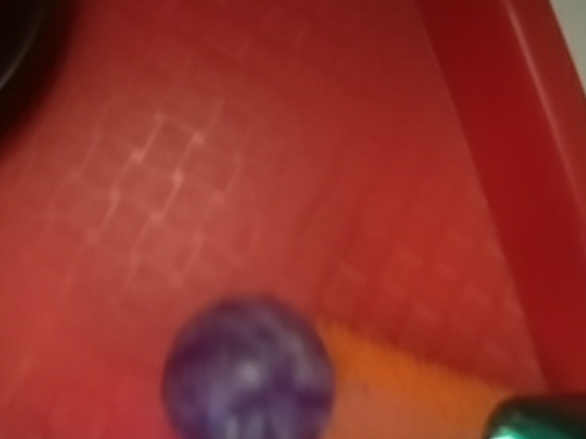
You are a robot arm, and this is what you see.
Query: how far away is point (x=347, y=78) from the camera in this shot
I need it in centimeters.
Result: 10.7 centimeters.
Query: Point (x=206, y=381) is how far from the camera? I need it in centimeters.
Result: 6.9 centimeters.
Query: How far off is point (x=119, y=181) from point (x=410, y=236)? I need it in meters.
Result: 0.055 meters.
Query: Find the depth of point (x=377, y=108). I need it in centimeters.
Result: 10.6 centimeters.
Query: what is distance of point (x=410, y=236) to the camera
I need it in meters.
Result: 0.101 meters.
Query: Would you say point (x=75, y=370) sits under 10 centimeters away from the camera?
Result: Yep.
